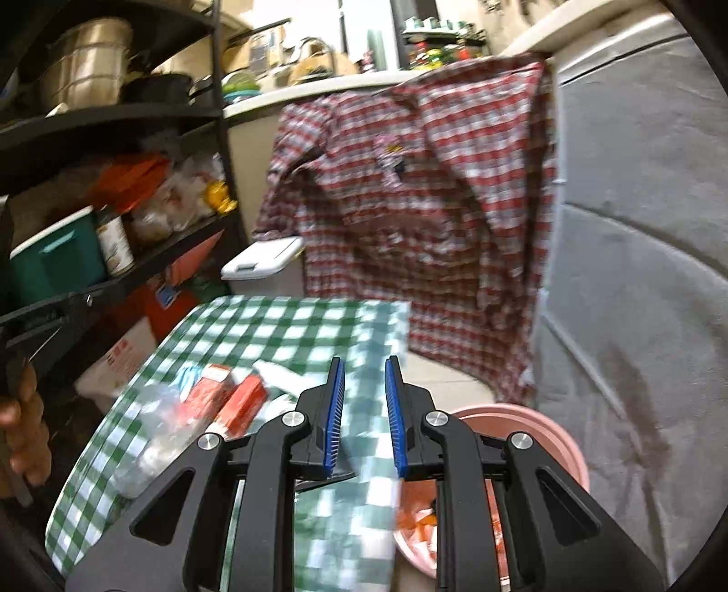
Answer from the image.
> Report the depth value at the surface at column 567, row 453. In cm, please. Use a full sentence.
The distance between the lens and the surface at column 567, row 453 is 24.7 centimetres.
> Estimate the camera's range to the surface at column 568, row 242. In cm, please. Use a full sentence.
From the look of it, the surface at column 568, row 242 is 32.9 centimetres from the camera.
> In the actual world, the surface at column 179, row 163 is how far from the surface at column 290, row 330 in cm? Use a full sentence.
Between the surface at column 179, row 163 and the surface at column 290, row 330, the distance is 76.4 centimetres.
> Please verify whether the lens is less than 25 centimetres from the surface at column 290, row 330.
No.
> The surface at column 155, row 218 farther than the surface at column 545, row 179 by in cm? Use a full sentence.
Relative to the surface at column 545, row 179, the surface at column 155, row 218 is further back by 17.7 centimetres.
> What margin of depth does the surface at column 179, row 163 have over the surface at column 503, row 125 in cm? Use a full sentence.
From the viewpoint, the surface at column 179, row 163 is farther than the surface at column 503, row 125 by approximately 35.3 centimetres.
